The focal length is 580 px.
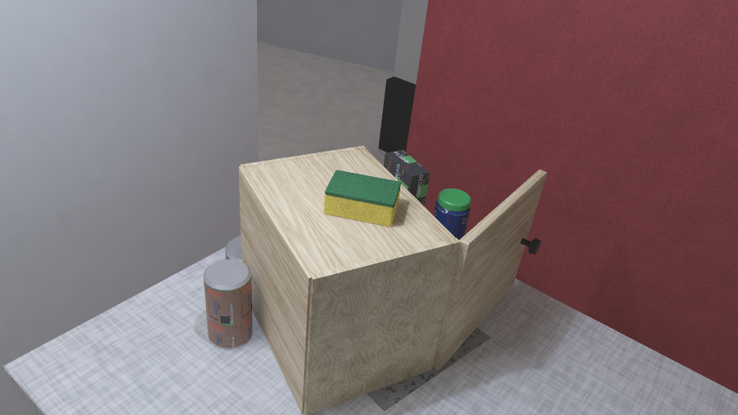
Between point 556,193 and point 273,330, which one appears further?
point 556,193

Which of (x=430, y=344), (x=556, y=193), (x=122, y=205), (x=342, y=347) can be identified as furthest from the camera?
(x=556, y=193)

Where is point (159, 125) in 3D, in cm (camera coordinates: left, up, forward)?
(42.1, 16.5, 116.2)

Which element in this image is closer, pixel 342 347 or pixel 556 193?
pixel 342 347

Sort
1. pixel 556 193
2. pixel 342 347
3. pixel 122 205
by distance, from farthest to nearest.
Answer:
pixel 556 193
pixel 122 205
pixel 342 347

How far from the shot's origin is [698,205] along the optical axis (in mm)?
1076

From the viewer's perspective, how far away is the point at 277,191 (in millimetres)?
788

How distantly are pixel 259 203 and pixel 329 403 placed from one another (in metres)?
0.285

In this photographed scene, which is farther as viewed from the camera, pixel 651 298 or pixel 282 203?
pixel 651 298

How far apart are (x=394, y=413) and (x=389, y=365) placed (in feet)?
0.212

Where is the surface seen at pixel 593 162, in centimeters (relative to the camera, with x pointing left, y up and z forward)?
(-45.5, 9.1, 117.3)

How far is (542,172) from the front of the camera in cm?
90.7

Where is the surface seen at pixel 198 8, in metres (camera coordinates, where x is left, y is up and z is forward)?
(0.331, 0.385, 1.120)

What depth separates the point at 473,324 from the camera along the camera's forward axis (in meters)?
0.914

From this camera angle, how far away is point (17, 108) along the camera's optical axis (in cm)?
93.2

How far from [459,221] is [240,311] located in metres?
0.419

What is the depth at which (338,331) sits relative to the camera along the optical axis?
0.711 metres

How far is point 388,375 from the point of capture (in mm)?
814

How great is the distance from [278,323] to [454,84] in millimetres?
746

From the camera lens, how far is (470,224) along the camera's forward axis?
143.2 cm

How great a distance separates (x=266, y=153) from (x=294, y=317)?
2.111m

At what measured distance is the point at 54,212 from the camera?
1060 mm

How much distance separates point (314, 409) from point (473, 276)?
0.922 feet
